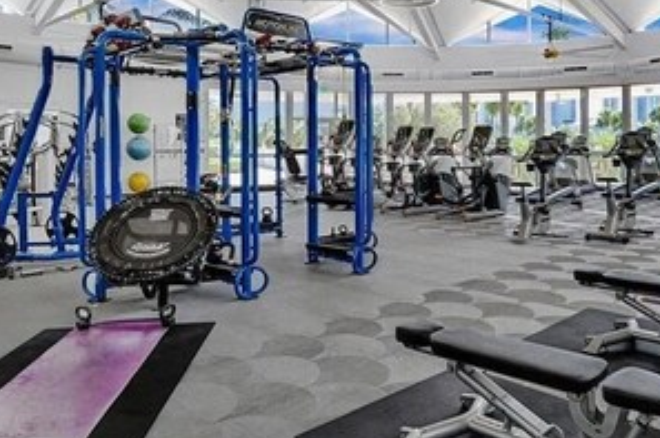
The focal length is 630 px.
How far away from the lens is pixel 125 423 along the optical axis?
3260 millimetres

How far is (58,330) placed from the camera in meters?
4.95

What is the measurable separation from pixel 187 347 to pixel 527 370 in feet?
8.36

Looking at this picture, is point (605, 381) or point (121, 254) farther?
point (121, 254)

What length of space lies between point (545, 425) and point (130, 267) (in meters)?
3.14

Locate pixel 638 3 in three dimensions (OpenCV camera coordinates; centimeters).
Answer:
(730, -508, 1367)

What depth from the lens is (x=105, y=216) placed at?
501 centimetres

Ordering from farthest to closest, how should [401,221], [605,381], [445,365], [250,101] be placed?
[401,221], [250,101], [445,365], [605,381]

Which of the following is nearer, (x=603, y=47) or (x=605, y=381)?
(x=605, y=381)

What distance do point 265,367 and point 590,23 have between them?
14.9 m

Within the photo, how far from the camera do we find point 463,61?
55.8ft

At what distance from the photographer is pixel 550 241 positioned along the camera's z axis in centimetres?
819

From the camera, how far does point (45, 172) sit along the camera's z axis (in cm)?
1183

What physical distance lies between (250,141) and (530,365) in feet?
13.2

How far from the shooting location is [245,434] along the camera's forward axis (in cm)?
304

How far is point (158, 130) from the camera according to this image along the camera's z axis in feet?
55.6

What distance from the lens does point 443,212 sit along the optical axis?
1170 centimetres

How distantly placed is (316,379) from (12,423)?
145 cm

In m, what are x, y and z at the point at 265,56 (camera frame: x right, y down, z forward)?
(-0.73, -1.93, 7.43)

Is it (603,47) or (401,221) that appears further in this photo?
(603,47)

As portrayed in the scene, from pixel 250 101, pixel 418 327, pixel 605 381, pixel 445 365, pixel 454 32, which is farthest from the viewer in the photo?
pixel 454 32

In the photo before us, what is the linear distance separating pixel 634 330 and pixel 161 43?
14.8 feet

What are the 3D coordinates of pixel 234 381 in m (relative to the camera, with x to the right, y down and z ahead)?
(-0.49, 0.86, 3.71)
